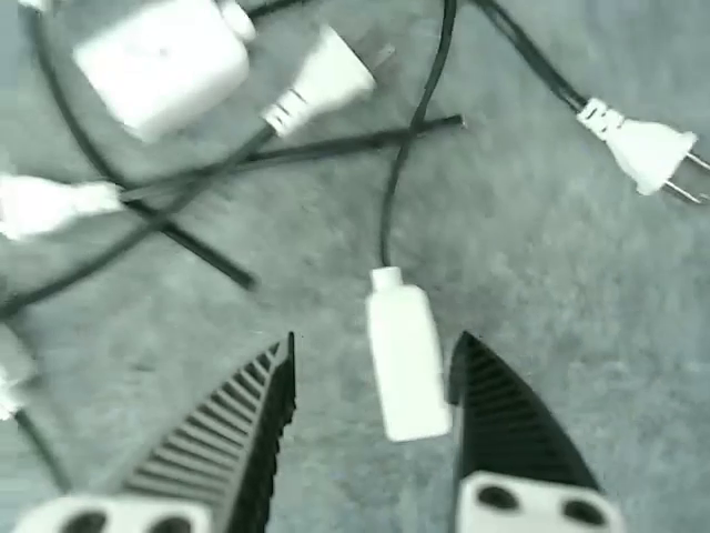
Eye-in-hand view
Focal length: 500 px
Please report how much more distance separates the camera from the point at [261, 324] than from the socket seen at [406, 360]. Measure in mm. Reply in plain English.
Answer:
27mm.
More than 130mm between the camera and the point at [178, 92]? Return a boolean.
Answer:
true
How far back from the lens is the point at [57, 392] (mm)? Reply in plain English.
Answer:
191mm or so.
Give me the depth of the point at [19, 405]. Measure in mm. Reply in plain English.
Answer:
About 178mm.
Quick check: how far is the point at [494, 29] from the socket seen at [406, 360] (mm)? Reply in plain English.
Answer:
roughly 129mm
Please compute the straight-line distance between the point at [178, 92] and the point at [326, 301]. Measure in mm. Reply in plain English.
Answer:
They're about 90mm apart.
